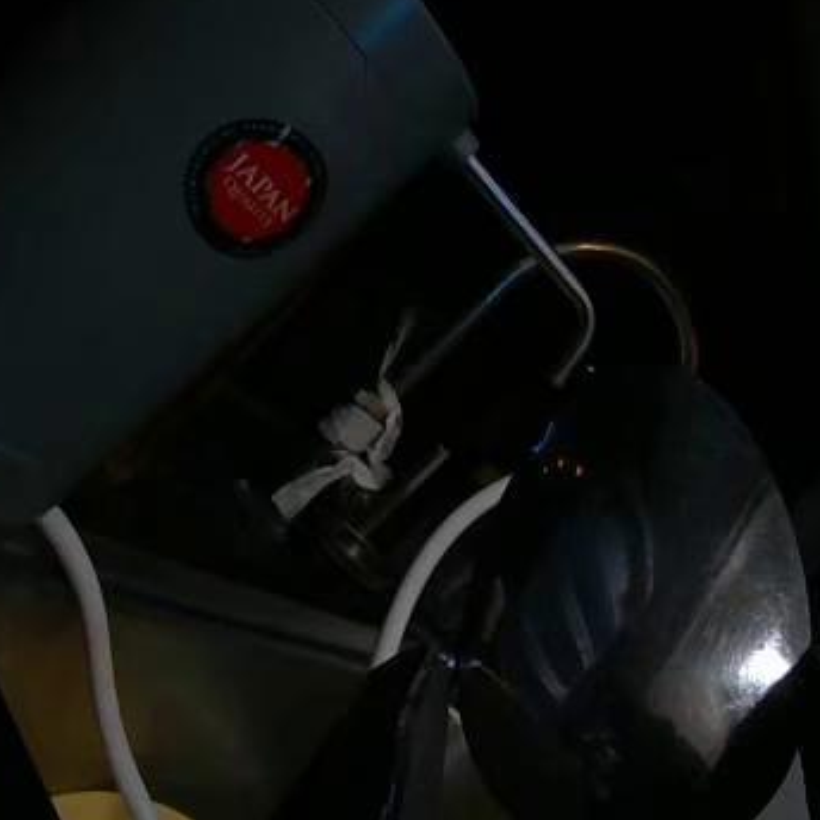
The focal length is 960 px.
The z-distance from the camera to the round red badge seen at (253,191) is 31.0 cm.
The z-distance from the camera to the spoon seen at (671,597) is 10.6 cm.
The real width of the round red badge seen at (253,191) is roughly 4.4 cm.
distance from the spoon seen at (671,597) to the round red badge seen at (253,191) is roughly 25.6 cm
